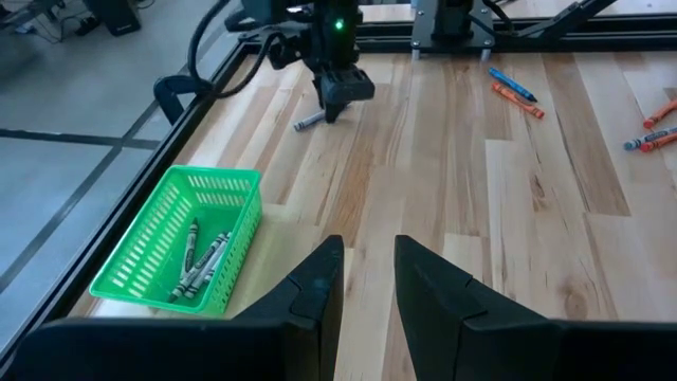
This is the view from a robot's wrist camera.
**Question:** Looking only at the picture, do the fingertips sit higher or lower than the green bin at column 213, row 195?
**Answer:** lower

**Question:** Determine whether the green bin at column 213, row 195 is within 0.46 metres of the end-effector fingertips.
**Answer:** yes

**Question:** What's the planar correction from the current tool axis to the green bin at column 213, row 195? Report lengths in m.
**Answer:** left by 0.157 metres, then down by 0.080 metres

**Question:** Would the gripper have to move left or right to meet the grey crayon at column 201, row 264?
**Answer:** left

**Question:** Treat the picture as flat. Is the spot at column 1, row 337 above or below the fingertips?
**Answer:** below

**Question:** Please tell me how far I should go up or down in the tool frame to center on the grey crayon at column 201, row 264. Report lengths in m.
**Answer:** down by 0.131 metres

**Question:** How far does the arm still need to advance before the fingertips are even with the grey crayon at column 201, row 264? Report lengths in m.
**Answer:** 0.206 metres

